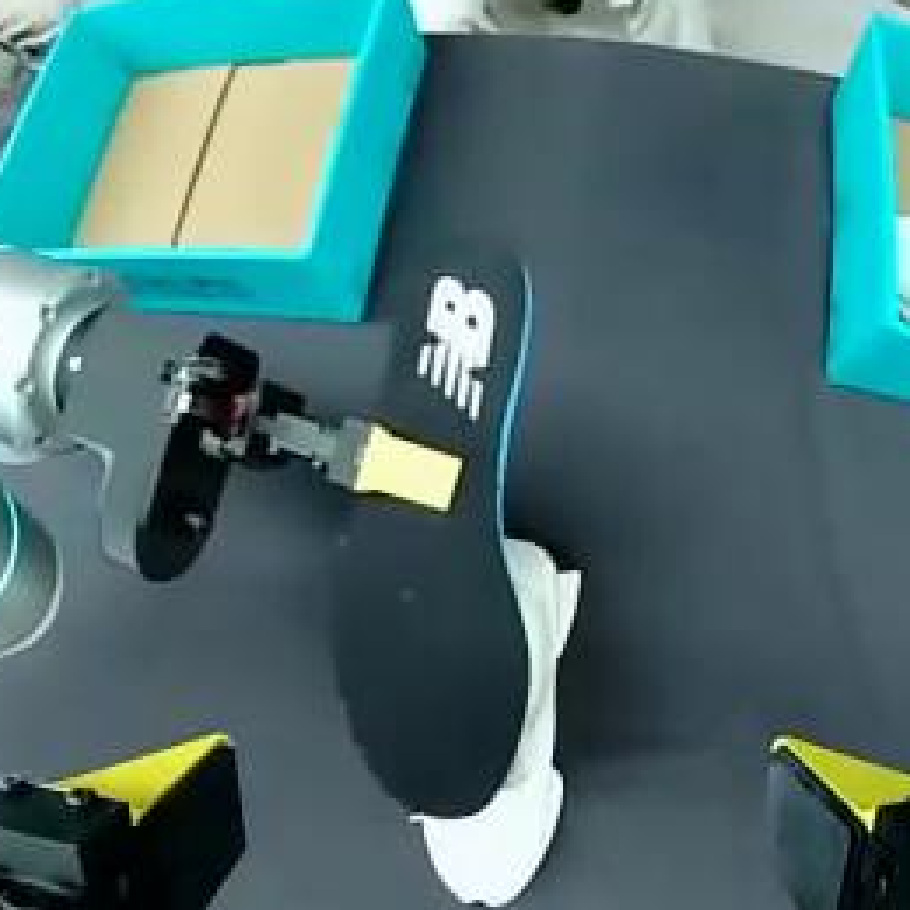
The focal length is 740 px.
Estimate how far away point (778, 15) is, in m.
1.491
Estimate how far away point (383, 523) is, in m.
0.306
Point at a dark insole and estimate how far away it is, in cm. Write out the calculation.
Pixel: (432, 652)
Edges: (345, 530), (502, 532)
Span in the image = √((502 - 345)² + (532 - 530)²) = 157 px
Actual span ≈ 6.7 cm
Distance = focal length × actual span / span in the image = 740 × 6.7 / 157 = 31.6 cm
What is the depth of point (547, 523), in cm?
58.3
